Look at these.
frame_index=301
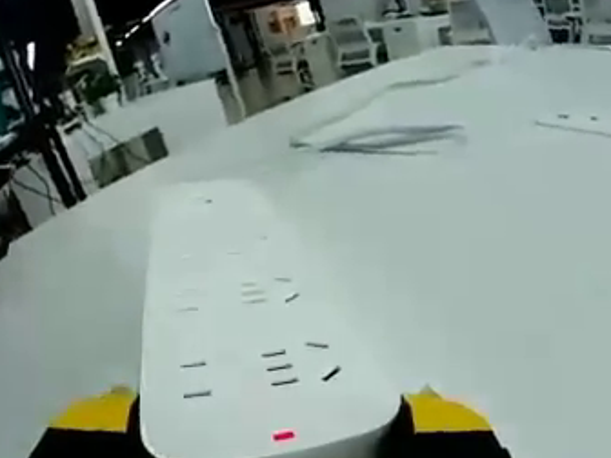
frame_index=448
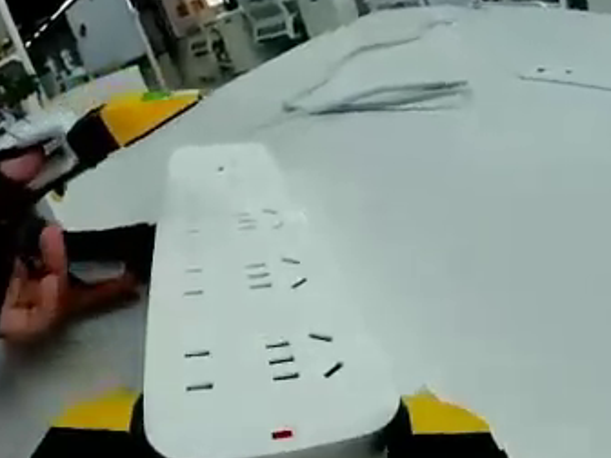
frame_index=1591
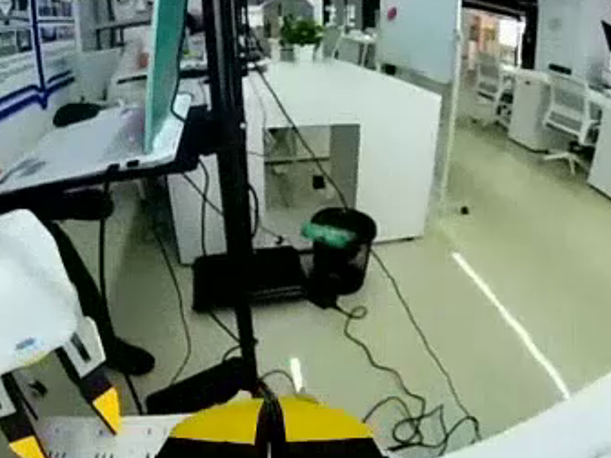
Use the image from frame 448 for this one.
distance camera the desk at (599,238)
About 0.155 meters.

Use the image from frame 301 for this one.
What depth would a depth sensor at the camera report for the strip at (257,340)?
It's roughly 0.114 meters from the lens.

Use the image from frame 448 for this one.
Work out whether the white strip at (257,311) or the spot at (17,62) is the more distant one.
The spot at (17,62), by depth.

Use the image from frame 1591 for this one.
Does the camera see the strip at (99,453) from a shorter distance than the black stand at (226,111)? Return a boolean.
true

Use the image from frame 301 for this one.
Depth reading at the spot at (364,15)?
Approximately 5.872 meters.

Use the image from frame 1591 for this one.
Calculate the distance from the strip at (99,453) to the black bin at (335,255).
Just about 1.309 meters.

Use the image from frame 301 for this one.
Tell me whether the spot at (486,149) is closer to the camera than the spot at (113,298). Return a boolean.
false

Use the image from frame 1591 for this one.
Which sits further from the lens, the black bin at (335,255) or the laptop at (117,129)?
The more distant is the black bin.

